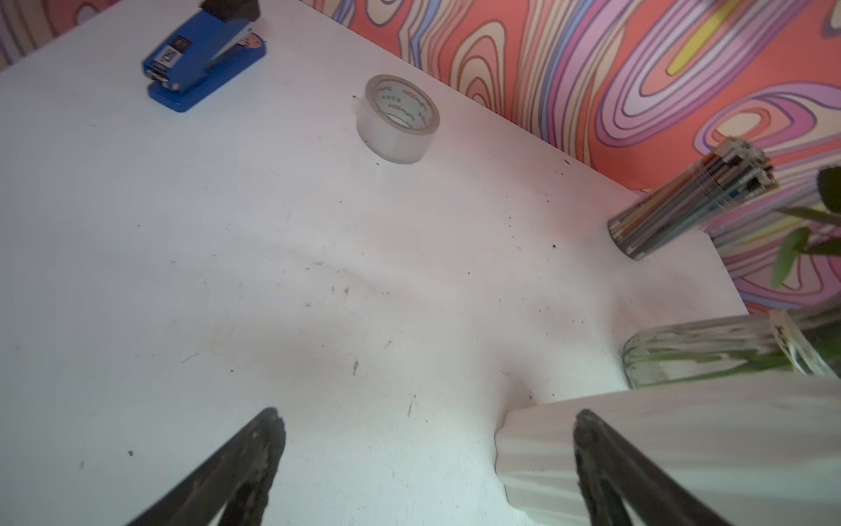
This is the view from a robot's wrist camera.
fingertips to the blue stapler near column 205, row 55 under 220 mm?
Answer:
no
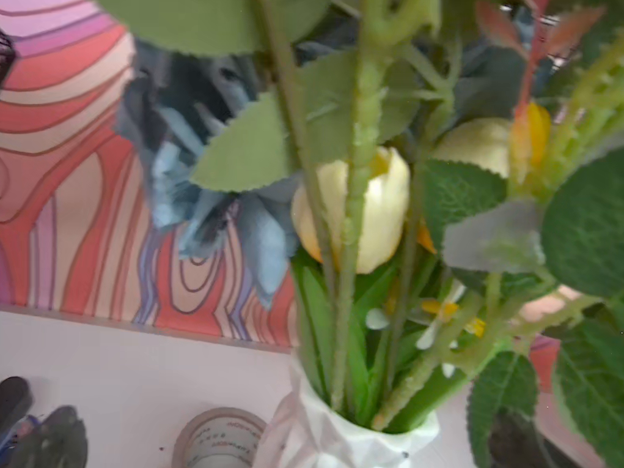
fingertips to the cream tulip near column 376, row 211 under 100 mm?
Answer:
yes
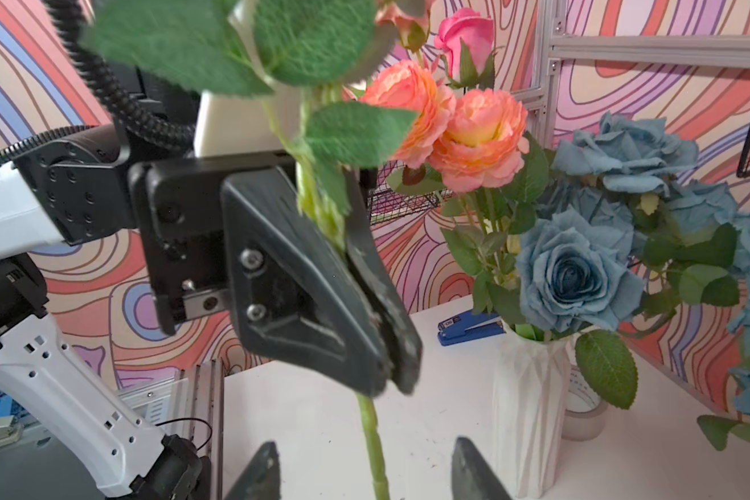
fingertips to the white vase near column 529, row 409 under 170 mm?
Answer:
no
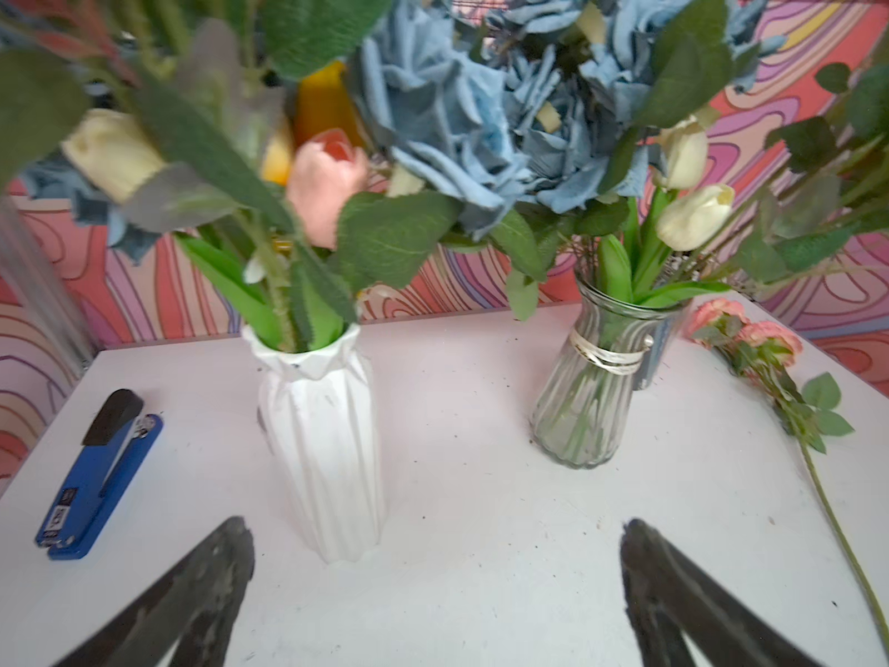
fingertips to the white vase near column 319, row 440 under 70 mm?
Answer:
no
